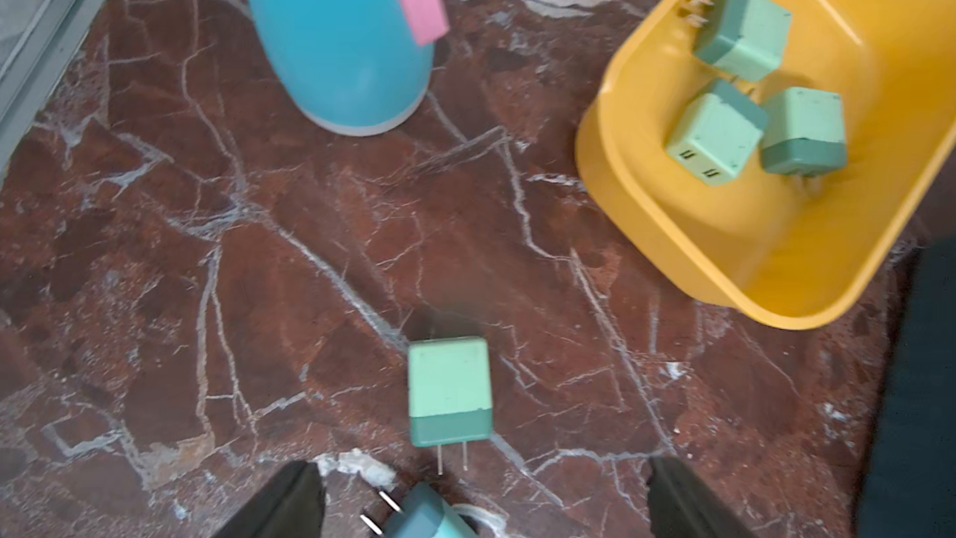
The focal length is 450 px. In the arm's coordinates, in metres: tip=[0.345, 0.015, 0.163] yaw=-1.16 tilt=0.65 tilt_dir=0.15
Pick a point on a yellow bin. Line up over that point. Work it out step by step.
Yellow bin: at (774, 247)
Spot straight below the gripper: (433, 382)
Error right in the picture ~ 0.214 m
Error up in the picture ~ 0.067 m
Picture right, in the arm's axes = (cos(yaw), sin(yaw)) = (cos(-1.16), sin(-1.16)) = (0.399, -0.917)
Picture up, in the arm's axes = (-sin(yaw), cos(yaw)) = (0.917, 0.399)
Move = error right * picture right + error up * picture up = 0.214 * (0.399, -0.917) + 0.067 * (0.917, 0.399) = (0.147, -0.170) m
Goal = tip + move = (0.345, 0.015) + (0.147, -0.170) = (0.492, -0.155) m
Length of the move = sqrt(0.147**2 + (-0.170)**2) = 0.225 m
Lined up before moving (within 0.02 m)? 0.225 >= 0.02, so no
